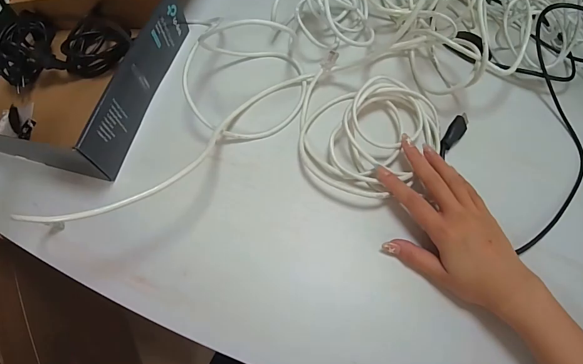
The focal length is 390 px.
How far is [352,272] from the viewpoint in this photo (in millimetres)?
328

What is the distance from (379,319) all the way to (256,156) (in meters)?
0.198

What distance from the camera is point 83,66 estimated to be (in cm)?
45.5

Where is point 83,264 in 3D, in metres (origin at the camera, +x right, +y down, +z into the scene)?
(-0.210, 0.081, 0.343)

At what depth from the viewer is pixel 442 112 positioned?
15.86 inches

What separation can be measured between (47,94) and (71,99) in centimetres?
4.6

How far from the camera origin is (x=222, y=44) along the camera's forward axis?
0.456 m

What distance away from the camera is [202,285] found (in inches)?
13.01

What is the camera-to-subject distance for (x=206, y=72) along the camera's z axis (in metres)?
0.437

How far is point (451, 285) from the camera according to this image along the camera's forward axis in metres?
0.304

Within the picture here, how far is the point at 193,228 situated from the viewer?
0.359 metres

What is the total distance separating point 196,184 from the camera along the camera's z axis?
1.238 ft

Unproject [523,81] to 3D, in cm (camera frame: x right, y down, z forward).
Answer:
(29.6, -13.3, 41.4)

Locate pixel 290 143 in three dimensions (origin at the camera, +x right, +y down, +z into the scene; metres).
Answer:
(-0.001, -0.040, 0.390)
